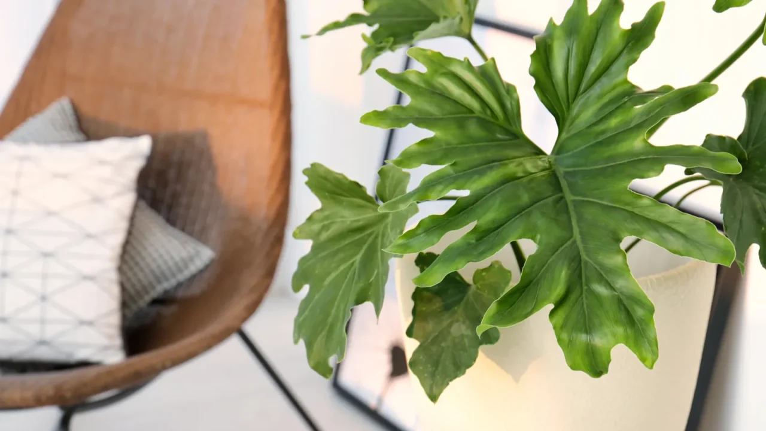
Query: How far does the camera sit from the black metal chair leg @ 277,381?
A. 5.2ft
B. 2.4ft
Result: A
